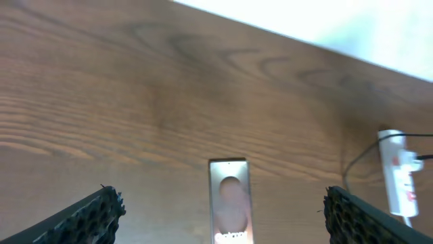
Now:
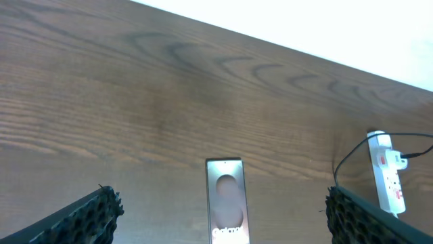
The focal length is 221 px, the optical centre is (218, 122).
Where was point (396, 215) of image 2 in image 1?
[407, 218]
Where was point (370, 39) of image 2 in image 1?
[387, 31]
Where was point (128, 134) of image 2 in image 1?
[127, 133]
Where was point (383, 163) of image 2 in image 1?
[395, 163]
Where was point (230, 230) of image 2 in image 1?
[233, 235]
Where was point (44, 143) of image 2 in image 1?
[36, 143]
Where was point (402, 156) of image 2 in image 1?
[416, 157]
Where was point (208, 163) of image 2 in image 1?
[211, 163]
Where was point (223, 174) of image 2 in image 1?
[227, 176]
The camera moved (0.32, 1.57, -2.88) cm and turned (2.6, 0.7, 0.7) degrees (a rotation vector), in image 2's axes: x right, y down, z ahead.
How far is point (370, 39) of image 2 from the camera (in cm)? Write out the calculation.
In image 1: (387, 31)
Lens distortion: small
With the camera's turn undone = (387, 31) rotated by (-2.6, -0.7, -0.7) degrees = (379, 41)
Parallax in x = 379 − 370 = 9 px, too small to triangulate
Depth ≈ 56.8 cm
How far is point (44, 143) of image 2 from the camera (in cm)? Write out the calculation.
In image 1: (36, 143)
Lens distortion: small
With the camera's turn undone = (36, 143) rotated by (-2.6, -0.7, -0.7) degrees = (31, 156)
Parallax in x = 31 − 44 = -13 px
Pixels from centre = 31 − 218 = -187 px
Depth = (focal length × move right − pixels from centre × move ahead) ÷ parallax = (221 × 0.32 − (-187) × (-2.88)) ÷ (-13) = (70.72 − 538.56) ÷ (-13) = -467.84 ÷ (-13) = 36.0 cm
